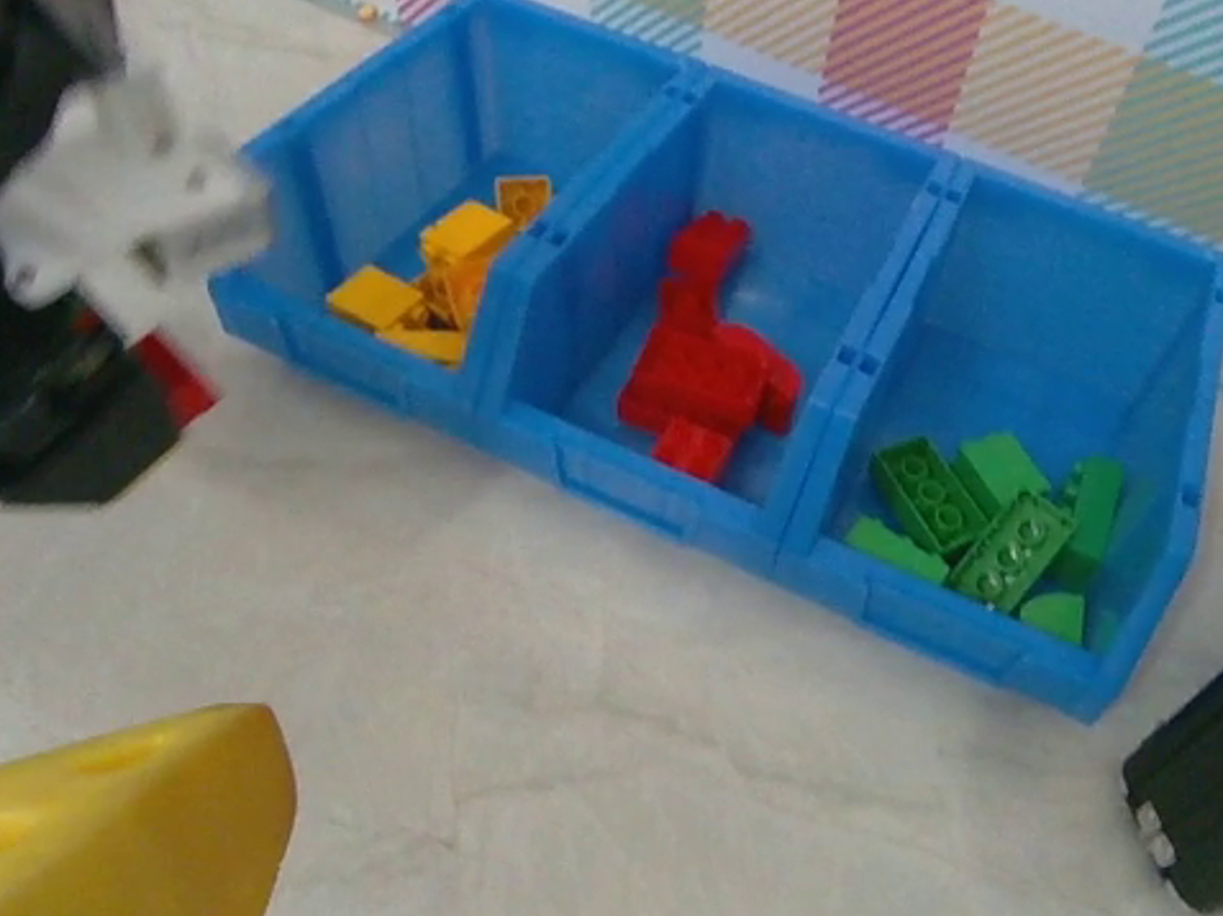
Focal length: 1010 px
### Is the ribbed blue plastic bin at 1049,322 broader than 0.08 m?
Yes

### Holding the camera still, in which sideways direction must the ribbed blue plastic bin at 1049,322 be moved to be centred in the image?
left

